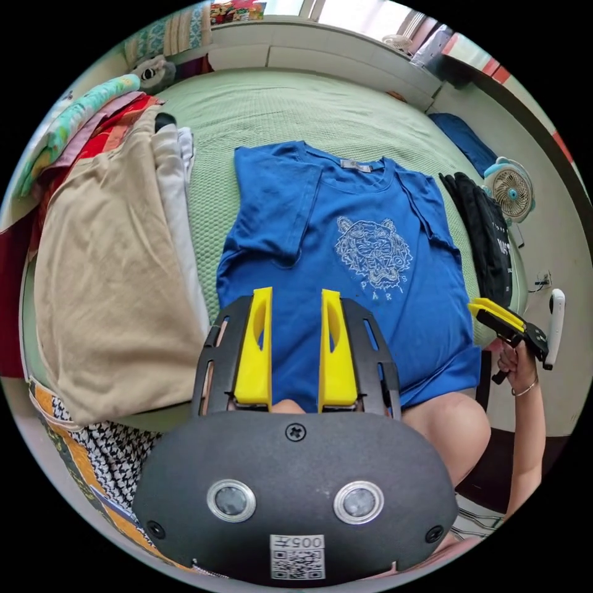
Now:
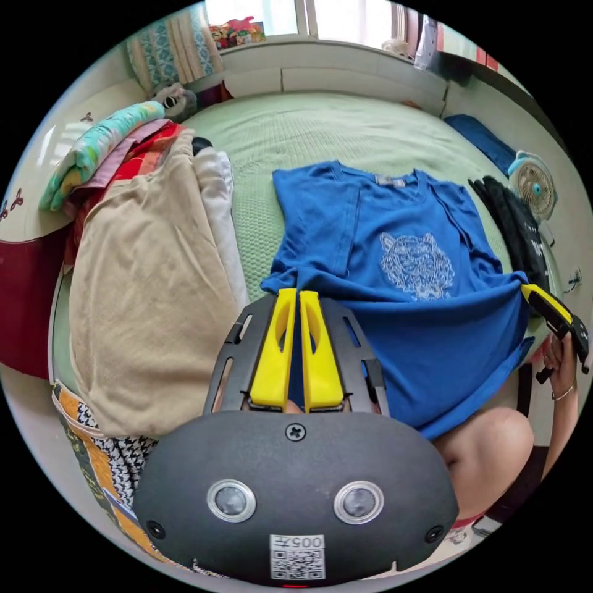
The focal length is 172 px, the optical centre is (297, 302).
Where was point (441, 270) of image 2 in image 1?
[399, 255]
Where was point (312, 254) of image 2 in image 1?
[265, 232]
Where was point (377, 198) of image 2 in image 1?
[339, 181]
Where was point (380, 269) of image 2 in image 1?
[334, 251]
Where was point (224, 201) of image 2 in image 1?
[178, 178]
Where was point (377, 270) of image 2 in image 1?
[331, 252]
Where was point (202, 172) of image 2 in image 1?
[159, 149]
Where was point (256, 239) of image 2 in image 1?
[210, 217]
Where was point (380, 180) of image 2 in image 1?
[345, 164]
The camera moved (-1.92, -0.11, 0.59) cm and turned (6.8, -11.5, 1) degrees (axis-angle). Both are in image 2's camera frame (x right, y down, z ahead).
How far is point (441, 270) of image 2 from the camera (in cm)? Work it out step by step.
In image 1: (399, 255)
Lens distortion: too large to triangulate
Depth: about 21.8 cm
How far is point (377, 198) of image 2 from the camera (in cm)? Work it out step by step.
In image 1: (339, 181)
Lens distortion: too large to triangulate
Depth: about 26.2 cm
